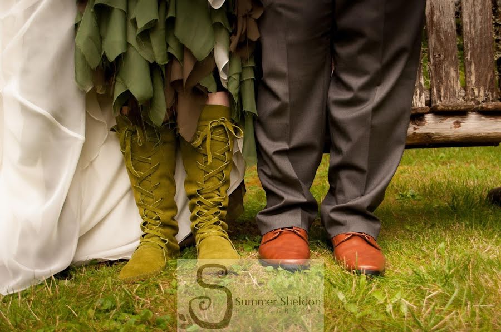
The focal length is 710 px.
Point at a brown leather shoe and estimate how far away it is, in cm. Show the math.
Pixel: (359, 253)
Opposite edges: (332, 238), (384, 268)
Size in the image = sqrt((384 - 332)^2 + (268 - 238)^2) = 60 px
True size: about 14.7 cm
Distance = focal length * true size / size in the image = 710 * 14.7 / 60 = 173.9 cm
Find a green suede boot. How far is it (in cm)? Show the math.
Pixel: (151, 194)
Opposite edges: (147, 124), (154, 274)
Size in the image = sqrt((154 - 147)^2 + (274 - 124)^2) = 150 px
True size: about 38.9 cm
Distance = focal length * true size / size in the image = 710 * 38.9 / 150 = 184.1 cm
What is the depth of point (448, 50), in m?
2.06
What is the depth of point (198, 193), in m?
1.85
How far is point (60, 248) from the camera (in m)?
1.77
